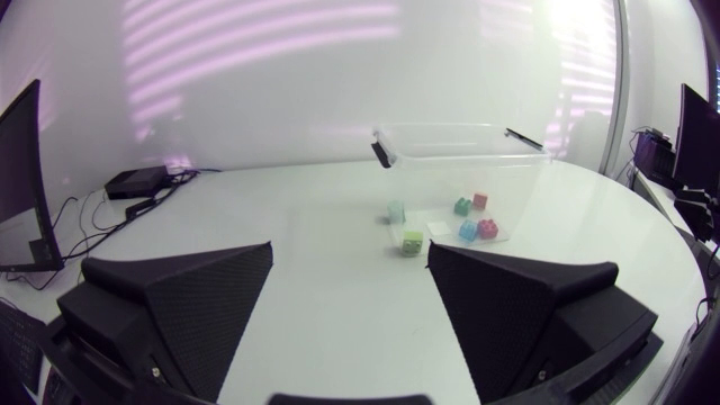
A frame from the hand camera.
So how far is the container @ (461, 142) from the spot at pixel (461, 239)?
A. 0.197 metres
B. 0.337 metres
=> A
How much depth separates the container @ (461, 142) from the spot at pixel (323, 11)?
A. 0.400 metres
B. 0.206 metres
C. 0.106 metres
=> C
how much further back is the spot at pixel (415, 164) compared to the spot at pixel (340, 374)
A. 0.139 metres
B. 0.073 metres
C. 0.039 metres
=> B
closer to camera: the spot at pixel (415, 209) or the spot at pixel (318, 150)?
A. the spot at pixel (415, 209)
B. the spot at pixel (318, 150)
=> A
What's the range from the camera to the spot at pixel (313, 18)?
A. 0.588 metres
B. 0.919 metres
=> A
